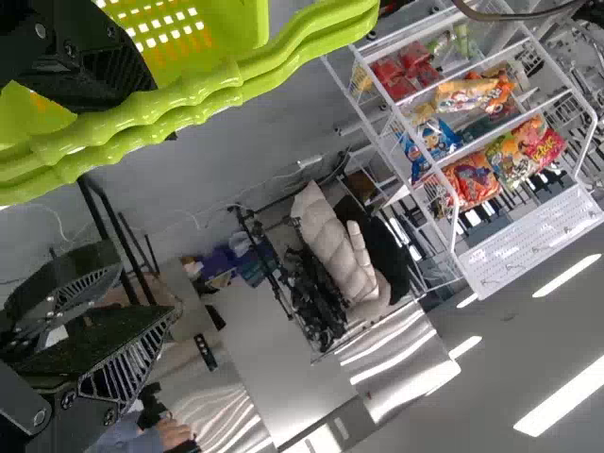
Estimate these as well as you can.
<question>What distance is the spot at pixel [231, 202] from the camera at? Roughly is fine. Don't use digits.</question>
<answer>Eleven feet.</answer>
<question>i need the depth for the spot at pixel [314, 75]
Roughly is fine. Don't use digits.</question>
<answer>Seven feet.</answer>
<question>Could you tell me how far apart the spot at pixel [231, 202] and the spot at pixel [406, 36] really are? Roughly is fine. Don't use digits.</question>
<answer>Seven feet.</answer>
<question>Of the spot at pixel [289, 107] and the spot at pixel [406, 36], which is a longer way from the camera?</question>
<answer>The spot at pixel [289, 107].</answer>
